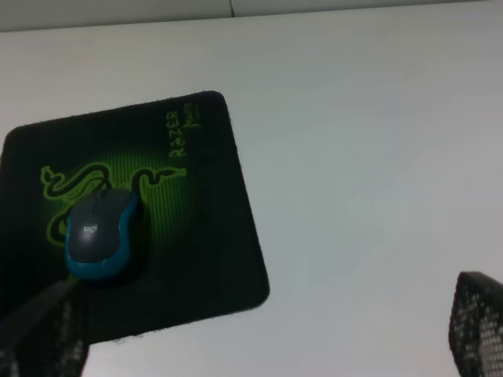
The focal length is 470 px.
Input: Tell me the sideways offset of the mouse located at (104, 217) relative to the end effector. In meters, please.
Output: 0.127 meters to the left
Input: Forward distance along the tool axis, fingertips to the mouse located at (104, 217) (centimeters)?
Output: About 26.5 centimeters
